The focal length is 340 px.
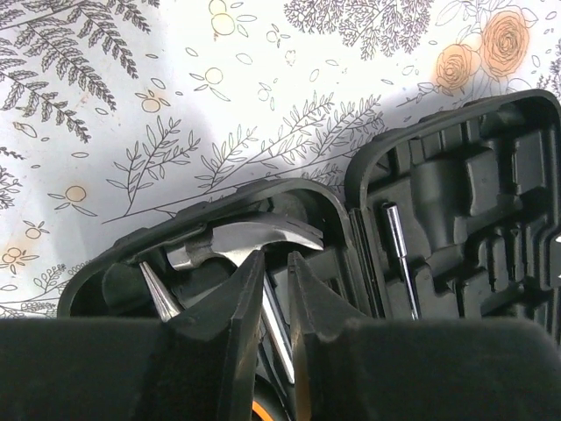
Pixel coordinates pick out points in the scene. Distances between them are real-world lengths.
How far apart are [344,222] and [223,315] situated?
10.5 cm

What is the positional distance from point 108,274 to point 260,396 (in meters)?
0.11

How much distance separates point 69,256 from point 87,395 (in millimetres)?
166

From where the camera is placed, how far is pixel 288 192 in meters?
0.18

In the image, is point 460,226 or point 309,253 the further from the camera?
point 460,226

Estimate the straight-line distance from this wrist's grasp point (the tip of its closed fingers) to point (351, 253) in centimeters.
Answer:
5.0

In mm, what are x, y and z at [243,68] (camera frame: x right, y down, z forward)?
(-20, -73, 170)

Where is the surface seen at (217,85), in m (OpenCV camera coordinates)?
(-0.032, -0.065, 0.169)

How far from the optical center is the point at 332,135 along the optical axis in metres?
0.20

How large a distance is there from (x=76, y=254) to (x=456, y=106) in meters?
0.24

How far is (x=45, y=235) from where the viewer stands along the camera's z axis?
6.42 inches

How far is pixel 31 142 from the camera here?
0.15 m

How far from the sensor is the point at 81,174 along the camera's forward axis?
161mm

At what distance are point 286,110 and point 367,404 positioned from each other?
16.9 cm

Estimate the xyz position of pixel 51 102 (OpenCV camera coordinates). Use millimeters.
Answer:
(-103, -50, 149)

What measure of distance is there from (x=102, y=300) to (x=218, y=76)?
123 mm

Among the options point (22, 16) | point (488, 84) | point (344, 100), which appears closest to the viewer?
point (22, 16)

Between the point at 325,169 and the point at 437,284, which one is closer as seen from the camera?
the point at 325,169

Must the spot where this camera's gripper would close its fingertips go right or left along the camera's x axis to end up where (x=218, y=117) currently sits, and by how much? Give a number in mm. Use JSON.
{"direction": "left", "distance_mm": 29}

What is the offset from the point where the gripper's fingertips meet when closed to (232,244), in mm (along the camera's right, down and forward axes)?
(-20, -5, 13)

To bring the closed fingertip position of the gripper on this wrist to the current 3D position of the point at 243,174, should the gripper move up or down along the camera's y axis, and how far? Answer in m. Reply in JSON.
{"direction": "up", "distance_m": 0.040}

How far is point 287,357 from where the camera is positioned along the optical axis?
0.19 metres

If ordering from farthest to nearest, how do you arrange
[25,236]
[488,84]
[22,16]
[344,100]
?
[488,84] > [344,100] > [25,236] > [22,16]

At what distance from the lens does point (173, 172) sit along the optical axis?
0.570 feet

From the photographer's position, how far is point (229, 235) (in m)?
0.16

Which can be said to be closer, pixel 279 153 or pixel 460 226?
pixel 279 153

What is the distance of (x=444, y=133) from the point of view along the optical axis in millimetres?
209
